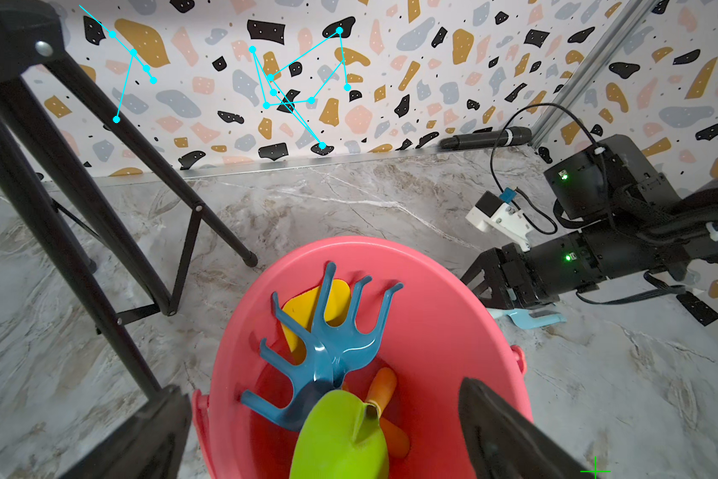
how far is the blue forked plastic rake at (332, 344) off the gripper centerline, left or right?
right by 0.7 cm
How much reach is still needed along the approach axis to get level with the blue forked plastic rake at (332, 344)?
around 12.8 cm
